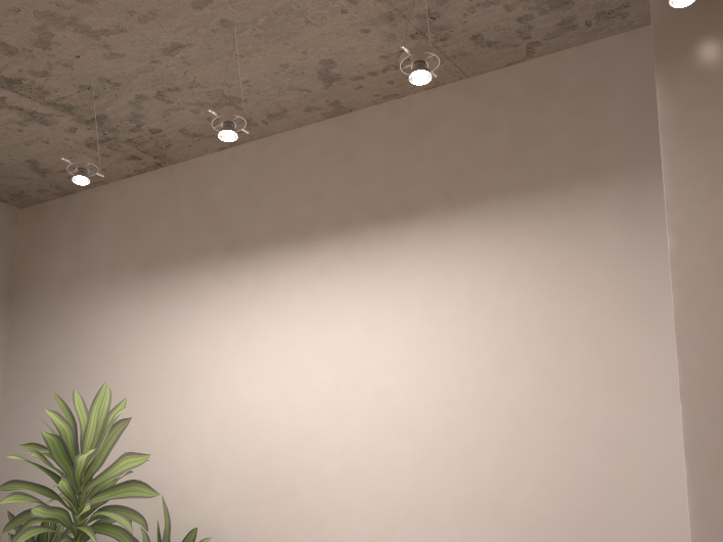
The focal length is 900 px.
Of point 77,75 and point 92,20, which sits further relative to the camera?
point 77,75

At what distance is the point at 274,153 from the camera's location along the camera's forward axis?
4.44 m

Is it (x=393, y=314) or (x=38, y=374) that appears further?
(x=38, y=374)

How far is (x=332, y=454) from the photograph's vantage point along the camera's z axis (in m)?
3.81

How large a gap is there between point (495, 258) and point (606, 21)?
99 centimetres

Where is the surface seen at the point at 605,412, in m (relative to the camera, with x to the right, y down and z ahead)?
(0.87, 0.51, 3.23)

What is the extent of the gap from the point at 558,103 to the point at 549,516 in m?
1.61

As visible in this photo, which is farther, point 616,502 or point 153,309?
point 153,309

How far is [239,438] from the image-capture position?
4110 millimetres

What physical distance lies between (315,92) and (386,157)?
43cm

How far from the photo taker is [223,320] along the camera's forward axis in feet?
14.3

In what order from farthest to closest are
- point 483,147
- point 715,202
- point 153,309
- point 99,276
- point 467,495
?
point 99,276, point 153,309, point 483,147, point 467,495, point 715,202

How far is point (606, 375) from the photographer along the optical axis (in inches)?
128

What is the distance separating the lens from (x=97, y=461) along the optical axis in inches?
145

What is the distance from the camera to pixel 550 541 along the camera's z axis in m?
3.22

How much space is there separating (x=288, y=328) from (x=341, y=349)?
318 millimetres

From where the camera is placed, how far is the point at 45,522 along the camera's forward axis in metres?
4.05

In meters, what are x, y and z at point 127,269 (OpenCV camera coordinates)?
(-1.26, -0.01, 4.82)

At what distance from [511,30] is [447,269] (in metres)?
0.97

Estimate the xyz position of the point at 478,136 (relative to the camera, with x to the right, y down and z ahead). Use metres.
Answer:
(0.49, -0.56, 3.82)

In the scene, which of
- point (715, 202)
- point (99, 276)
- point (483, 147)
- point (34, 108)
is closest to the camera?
point (715, 202)

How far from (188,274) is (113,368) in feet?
2.20

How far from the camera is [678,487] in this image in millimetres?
3031
